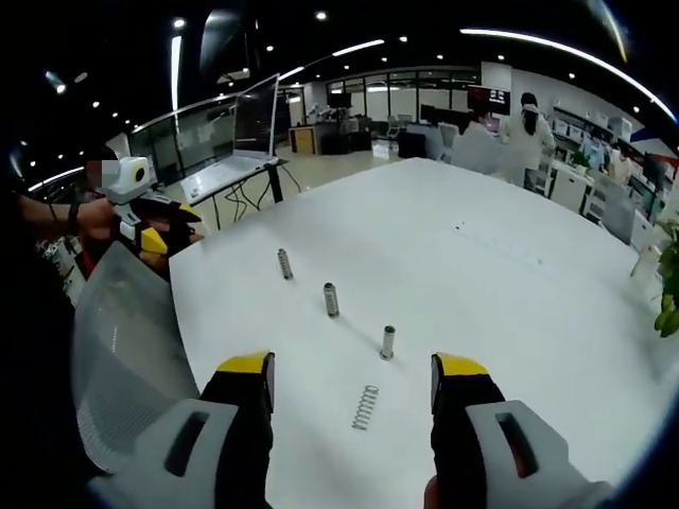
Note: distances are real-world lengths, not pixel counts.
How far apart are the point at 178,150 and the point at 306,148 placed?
3.437 metres

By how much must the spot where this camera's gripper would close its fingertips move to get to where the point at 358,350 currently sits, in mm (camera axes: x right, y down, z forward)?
(8, 53, 142)

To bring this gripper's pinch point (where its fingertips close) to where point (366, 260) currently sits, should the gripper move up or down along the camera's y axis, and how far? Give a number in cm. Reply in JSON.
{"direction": "up", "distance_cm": 6.0}

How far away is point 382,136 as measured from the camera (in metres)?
4.985

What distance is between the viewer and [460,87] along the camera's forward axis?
369.3 centimetres

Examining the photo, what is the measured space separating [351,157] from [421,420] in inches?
188.37

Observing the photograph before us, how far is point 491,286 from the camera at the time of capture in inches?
12.97

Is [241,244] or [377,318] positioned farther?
[241,244]

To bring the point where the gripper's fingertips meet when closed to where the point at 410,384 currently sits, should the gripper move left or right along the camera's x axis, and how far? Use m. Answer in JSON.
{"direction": "right", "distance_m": 0.067}

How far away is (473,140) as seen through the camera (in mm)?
1006

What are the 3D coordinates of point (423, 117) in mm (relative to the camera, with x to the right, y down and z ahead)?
(1744, -3281, 4230)

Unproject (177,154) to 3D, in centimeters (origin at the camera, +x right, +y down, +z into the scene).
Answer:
(-436.3, -268.8, 404.6)

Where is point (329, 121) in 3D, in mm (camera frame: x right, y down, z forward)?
(-434, -3185, 4486)

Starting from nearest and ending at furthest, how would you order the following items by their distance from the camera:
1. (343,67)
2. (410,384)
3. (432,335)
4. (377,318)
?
1. (410,384)
2. (432,335)
3. (377,318)
4. (343,67)

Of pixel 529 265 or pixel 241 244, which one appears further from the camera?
pixel 241 244

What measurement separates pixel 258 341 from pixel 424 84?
20.612ft

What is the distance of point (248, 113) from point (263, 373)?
2.447ft

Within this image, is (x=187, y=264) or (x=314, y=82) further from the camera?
(x=314, y=82)

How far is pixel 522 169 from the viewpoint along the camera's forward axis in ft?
2.951

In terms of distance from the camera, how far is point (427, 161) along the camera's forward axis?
1.016 m

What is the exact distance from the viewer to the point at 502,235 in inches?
17.71

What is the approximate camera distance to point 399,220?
52.8cm

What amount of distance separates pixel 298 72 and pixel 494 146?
5.948 m

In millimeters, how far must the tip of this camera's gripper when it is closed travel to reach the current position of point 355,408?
130

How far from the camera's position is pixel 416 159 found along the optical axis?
3.430 ft

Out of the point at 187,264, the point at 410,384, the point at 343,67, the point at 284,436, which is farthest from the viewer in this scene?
the point at 343,67

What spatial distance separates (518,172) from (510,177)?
6.3 centimetres
